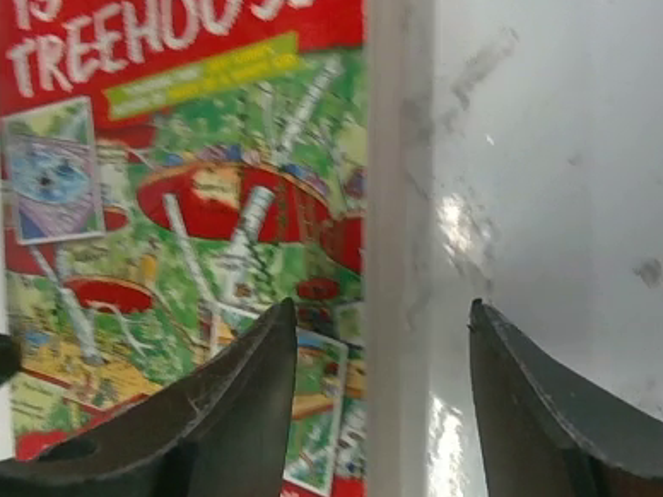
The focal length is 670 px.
The distance between the lens and the spot at <451, 328> is 15.6cm.
Between the spot at <164, 364> and the spot at <410, 23>, the one closer to the camera is the spot at <410, 23>.
The spot at <144, 123> sits 17.4cm from the camera.
Seen from the camera, the spot at <645, 122> lies at a depth of 12.8cm.
Of the spot at <43, 0> and the spot at <583, 451>, the one with the larger depth is the spot at <43, 0>.
